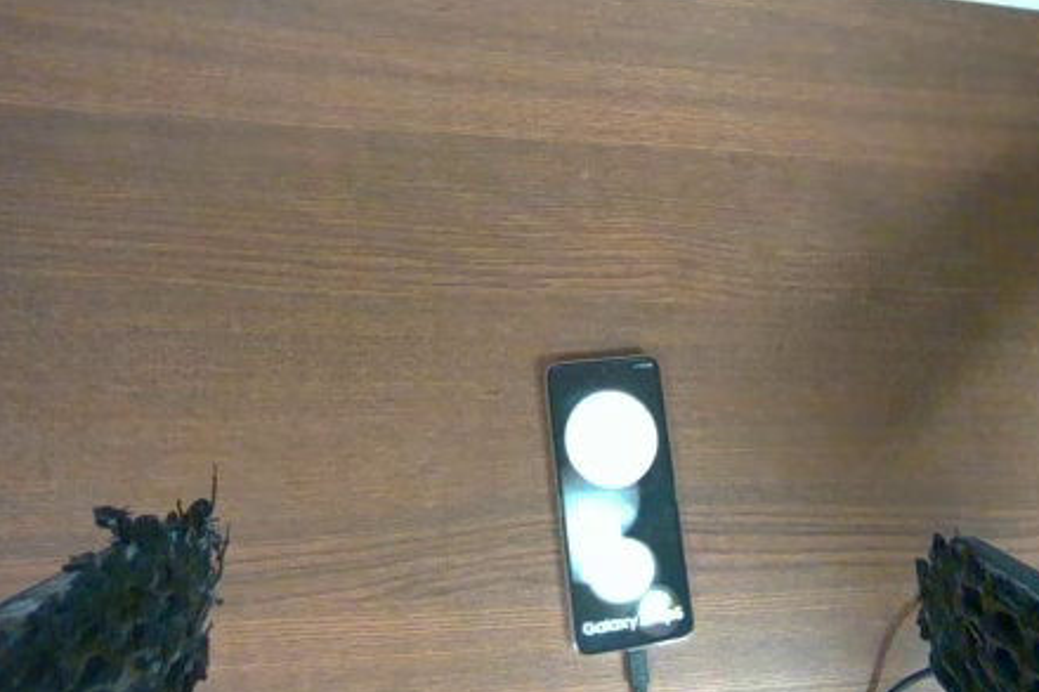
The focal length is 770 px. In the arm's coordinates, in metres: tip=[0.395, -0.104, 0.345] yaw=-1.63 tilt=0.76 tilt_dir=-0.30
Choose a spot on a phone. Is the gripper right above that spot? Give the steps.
Phone: pixel (608, 407)
Going straight down, the gripper lands at: (440, 528)
Error right in the picture ≈ 0.095 m
Error up in the picture ≈ 0.071 m
Picture right, in the arm's axes = (cos(yaw), sin(yaw)) = (cos(-1.63), sin(-1.63)) = (-0.059, -0.998)
Picture up, in the arm's axes = (-sin(yaw), cos(yaw)) = (0.998, -0.059)
Move = error right × picture right + error up × picture up = 0.095 × (-0.059, -0.998) + 0.071 × (0.998, -0.059) = (0.065, -0.099) m
Target = tip + move = (0.395, -0.104) + (0.065, -0.099) = (0.460, -0.203) m
Length of the move = √(0.065² + (-0.099)²) = 0.118 m
Lined up (within 0.02 m)? 0.118 ≥ 0.02, so no
